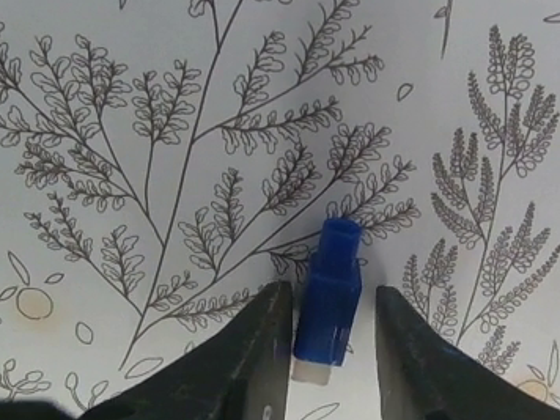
The point at (74, 202) appears at a camera distance of 6 in.
The point at (301, 337) appears at a camera distance of 6 in.
The point at (409, 200) appears at a camera distance of 6 in.
The point at (551, 287) appears at a camera distance of 6 in.
